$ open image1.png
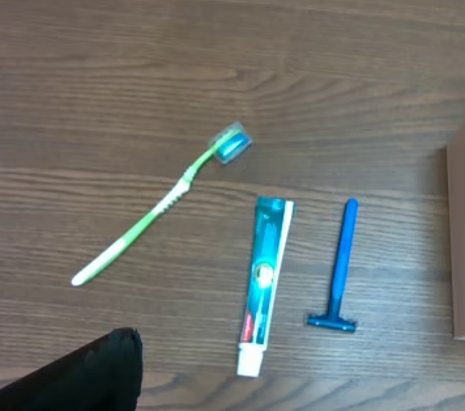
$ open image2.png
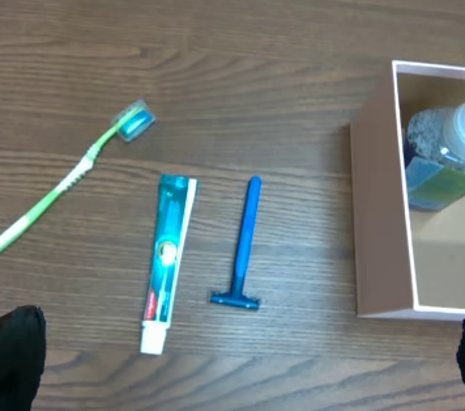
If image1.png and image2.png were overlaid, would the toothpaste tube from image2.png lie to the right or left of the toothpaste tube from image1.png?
left
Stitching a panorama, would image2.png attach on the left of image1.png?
no
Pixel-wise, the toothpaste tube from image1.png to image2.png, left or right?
left
